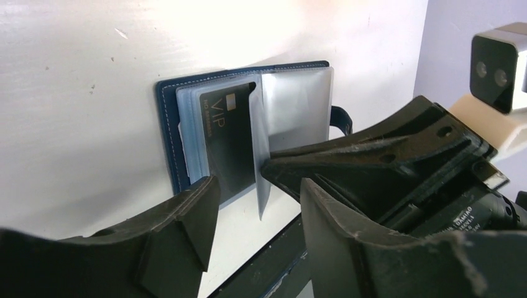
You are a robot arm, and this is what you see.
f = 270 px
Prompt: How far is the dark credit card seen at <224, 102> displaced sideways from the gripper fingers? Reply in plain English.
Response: The left/right displacement of the dark credit card seen at <224, 102> relative to the tool tip is 1.0 inches left.

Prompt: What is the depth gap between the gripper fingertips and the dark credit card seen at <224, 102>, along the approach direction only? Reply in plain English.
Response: To be level with the dark credit card seen at <224, 102>, the gripper must still advance 2.4 inches.

